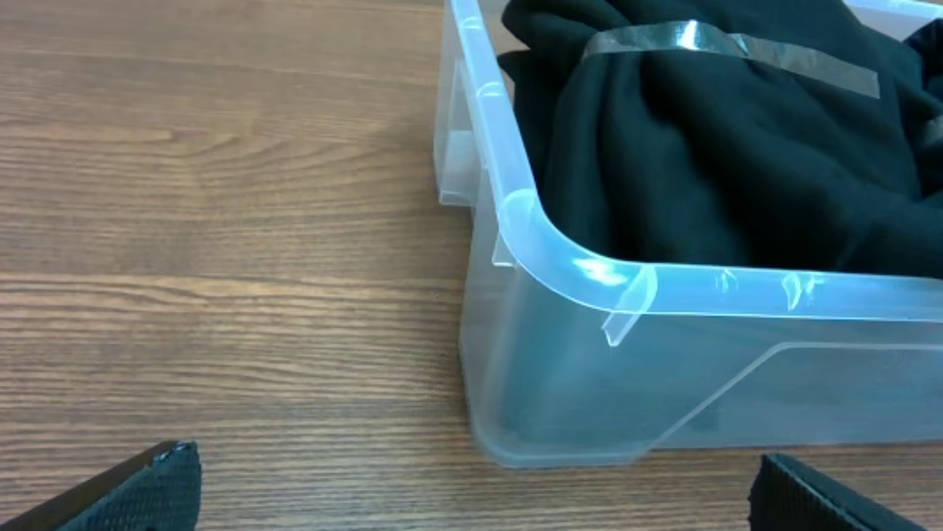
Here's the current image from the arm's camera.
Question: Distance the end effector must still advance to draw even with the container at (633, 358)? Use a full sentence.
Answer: Ignoring sideways offset, the container at (633, 358) is ahead of the fingertips along the tool axis by 2.9 in.

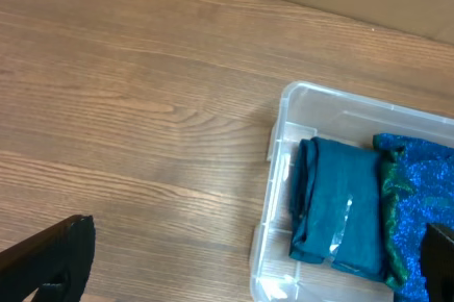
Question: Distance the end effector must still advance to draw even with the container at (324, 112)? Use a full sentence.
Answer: Ignoring sideways offset, the container at (324, 112) is ahead of the fingertips along the tool axis by 15.1 in.

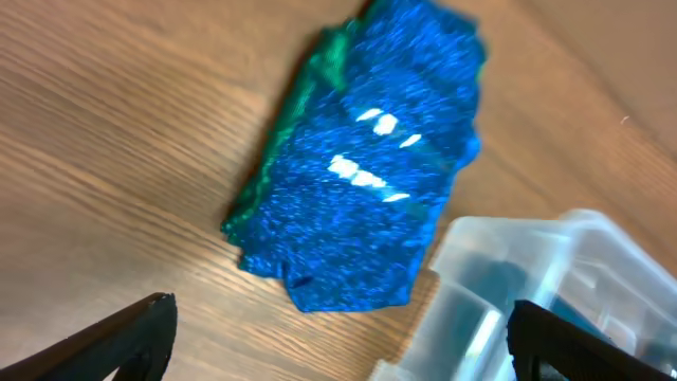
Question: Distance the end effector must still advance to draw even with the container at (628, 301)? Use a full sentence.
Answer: Ignoring sideways offset, the container at (628, 301) is ahead of the fingertips along the tool axis by 7.5 in.

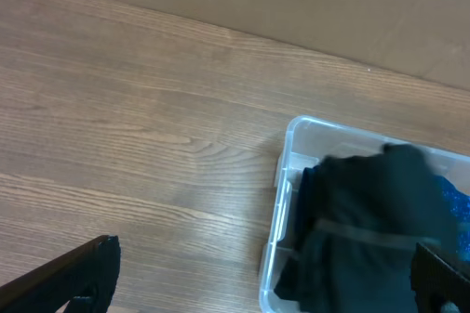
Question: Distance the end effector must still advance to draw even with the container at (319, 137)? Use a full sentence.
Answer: Ignoring sideways offset, the container at (319, 137) is ahead of the fingertips along the tool axis by 14.7 in.

